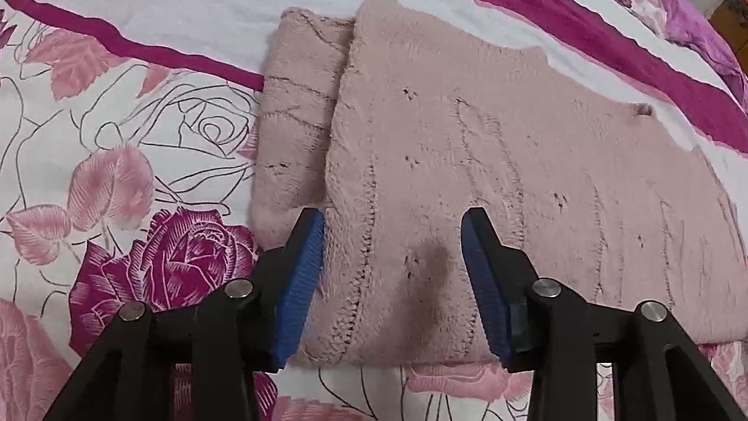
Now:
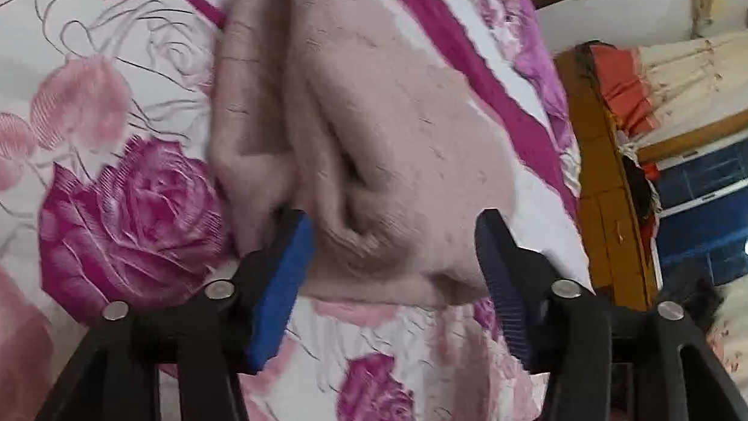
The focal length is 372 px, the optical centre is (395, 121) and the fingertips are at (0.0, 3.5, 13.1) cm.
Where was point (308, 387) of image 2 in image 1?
out of view
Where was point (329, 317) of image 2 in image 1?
[432, 393]
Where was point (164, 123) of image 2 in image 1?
[194, 193]
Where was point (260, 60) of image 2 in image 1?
[306, 109]
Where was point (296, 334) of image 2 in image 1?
[372, 414]
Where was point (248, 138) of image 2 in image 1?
[294, 191]
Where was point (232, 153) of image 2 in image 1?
[272, 211]
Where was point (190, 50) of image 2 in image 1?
[227, 120]
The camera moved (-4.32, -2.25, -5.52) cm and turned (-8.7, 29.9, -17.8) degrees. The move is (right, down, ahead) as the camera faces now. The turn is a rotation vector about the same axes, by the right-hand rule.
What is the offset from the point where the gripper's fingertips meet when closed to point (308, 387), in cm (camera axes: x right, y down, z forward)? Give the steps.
Same point in image 1: out of view, so can't triangulate
Estimated depth: about 13.4 cm
Right of the camera: about -3.9 cm
Down from the camera: about 12.1 cm
From the fingertips = (right, down, depth) - fingertips = (-3.9, 12.1, 13.4) - (0.0, 3.5, 13.1) = (-3.9, 8.6, 0.3) cm
If I closed now, would that point be between the fingertips? no
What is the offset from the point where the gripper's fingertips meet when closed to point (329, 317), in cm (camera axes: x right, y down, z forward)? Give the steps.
Same point in image 1: (432, 393)
Lens distortion: large, but it mostly cancels out here
Without the rotation = (432, 393) rotated by (8.7, -29.9, 17.8) degrees = (152, 313)
Disparity in x = 152 - 329 = -177 px
Pixels from centre = 152 - 395 = -243 px
Depth = (focal length * move right - pixels from centre * move ahead) / disparity = (372 * (-4.32) - (-243) * (-5.52)) / (-177) = (-1607.04 - 1341.36) / (-177) = -2948.4 / (-177) = 16.7 cm
Right of the camera: about -3.3 cm
Down from the camera: about 9.9 cm
From the fingertips = (right, down, depth) - fingertips = (-3.3, 9.9, 16.7) - (0.0, 3.5, 13.1) = (-3.3, 6.4, 3.6) cm
If I closed now, would that point be between the fingertips? no
